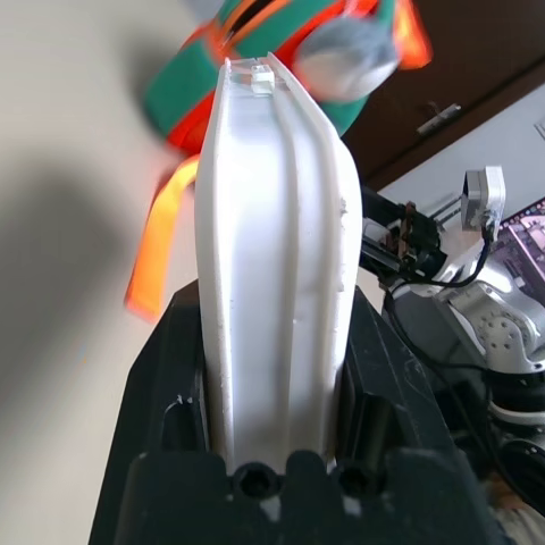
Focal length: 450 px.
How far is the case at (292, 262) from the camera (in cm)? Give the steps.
Real size ≈ 2.8 cm
Endpoints: (198, 262), (357, 262)
Size in pixels = 357 − 198 = 159 px
Depth = focal length × real size / size in pixels = 450 × 2.8 / 159 = 7.9 cm
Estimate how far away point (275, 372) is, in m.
0.085
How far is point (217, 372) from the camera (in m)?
0.085
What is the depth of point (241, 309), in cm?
8.1
